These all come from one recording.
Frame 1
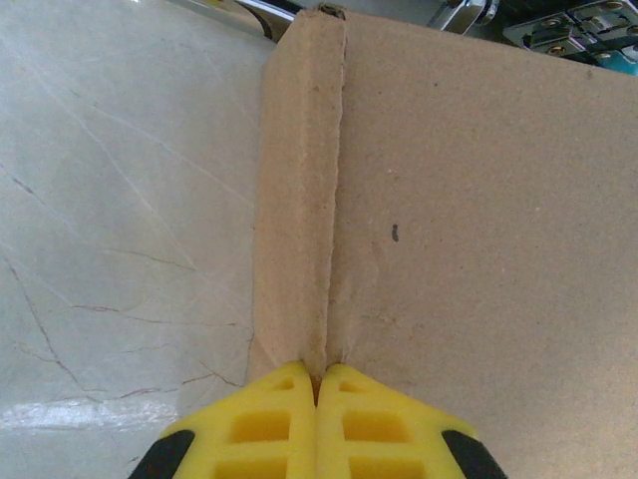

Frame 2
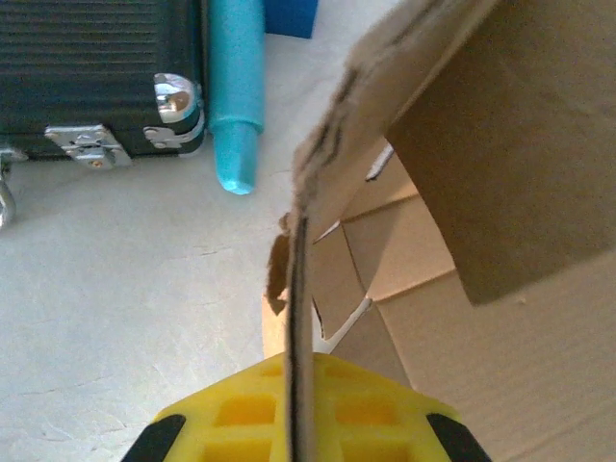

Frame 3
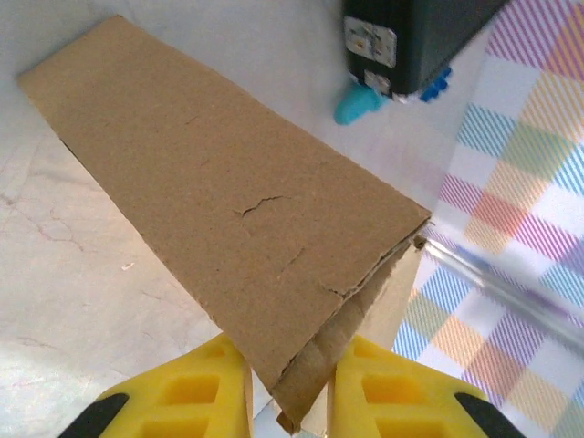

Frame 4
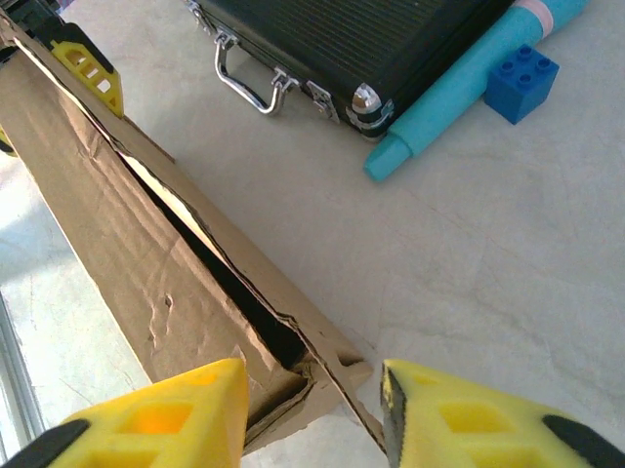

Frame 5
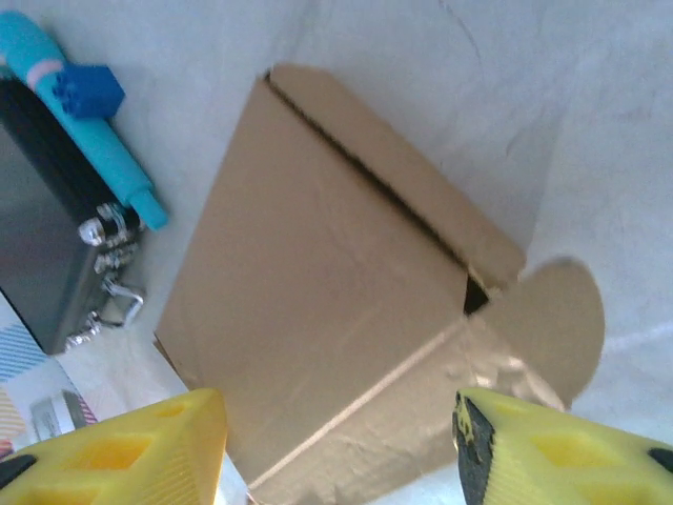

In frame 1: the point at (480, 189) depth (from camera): 11.1 centimeters.
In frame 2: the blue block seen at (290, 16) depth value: 23.0 centimeters.
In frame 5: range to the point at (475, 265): 18.2 centimeters.
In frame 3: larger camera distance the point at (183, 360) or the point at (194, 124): The point at (194, 124).
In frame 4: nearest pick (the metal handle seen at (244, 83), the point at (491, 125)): The point at (491, 125).
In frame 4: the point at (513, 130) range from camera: 29.8 centimeters.
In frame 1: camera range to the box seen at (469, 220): 11.2 centimeters.
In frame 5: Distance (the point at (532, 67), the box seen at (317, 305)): 15.6 centimeters.
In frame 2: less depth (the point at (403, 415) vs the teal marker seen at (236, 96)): The point at (403, 415).
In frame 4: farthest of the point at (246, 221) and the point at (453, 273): The point at (246, 221).
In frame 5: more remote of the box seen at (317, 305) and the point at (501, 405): The box seen at (317, 305).
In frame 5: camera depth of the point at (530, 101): 19.5 centimeters.
